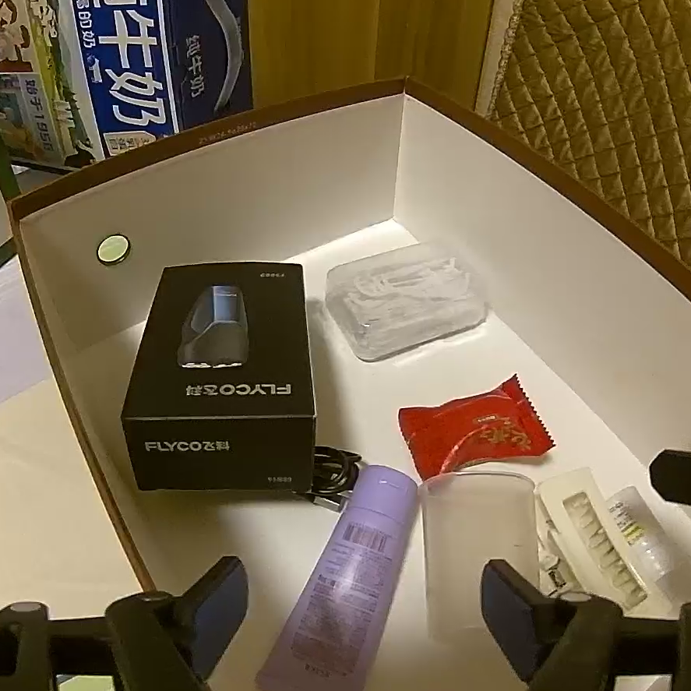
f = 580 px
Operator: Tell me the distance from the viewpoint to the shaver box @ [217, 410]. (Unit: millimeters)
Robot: 223 millimeters.
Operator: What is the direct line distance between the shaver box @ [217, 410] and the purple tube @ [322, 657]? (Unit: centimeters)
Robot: 11.1 centimeters.
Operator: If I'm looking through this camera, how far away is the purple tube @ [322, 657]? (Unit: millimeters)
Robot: 233 millimeters.
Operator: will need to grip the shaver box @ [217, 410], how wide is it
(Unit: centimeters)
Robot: 7.8 centimeters.
